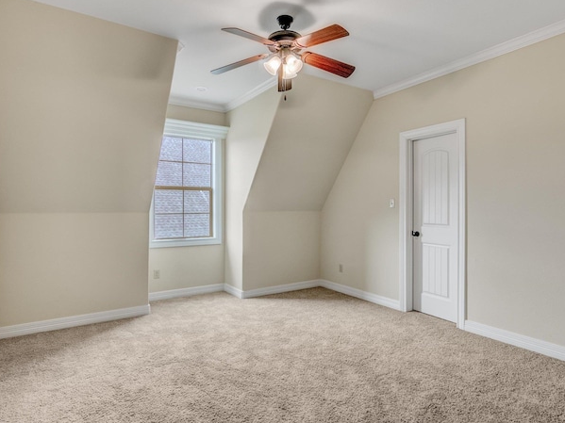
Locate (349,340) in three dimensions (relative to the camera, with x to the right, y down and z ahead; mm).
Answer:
(607, 1168, 3270)

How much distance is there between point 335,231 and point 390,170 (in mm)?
1280

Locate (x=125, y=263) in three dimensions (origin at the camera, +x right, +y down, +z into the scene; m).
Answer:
(-1.68, 0.56, 3.92)

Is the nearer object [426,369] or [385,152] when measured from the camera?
[426,369]

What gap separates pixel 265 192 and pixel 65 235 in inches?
90.0

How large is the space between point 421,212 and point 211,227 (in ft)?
9.16

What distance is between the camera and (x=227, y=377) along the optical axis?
8.47ft

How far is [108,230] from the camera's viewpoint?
3.82 m

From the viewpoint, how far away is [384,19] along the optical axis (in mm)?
2681

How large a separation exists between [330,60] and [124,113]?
1.92 m

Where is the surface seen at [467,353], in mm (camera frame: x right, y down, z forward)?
(1522, 1172, 2962)

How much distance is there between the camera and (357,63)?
3.57 metres

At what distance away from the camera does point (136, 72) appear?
3.09m

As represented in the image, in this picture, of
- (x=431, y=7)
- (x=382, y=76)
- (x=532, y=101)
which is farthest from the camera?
(x=382, y=76)

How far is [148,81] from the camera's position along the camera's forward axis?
319 cm

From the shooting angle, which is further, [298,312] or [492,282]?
[298,312]

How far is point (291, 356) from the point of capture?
2.94 metres

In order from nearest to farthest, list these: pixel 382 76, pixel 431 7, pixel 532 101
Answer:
pixel 431 7 → pixel 532 101 → pixel 382 76

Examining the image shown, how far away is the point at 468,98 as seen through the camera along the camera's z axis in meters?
3.46

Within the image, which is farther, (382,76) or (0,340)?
(382,76)

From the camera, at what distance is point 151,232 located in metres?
4.68

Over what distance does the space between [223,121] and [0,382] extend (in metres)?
3.76

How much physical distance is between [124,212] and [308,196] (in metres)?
2.41
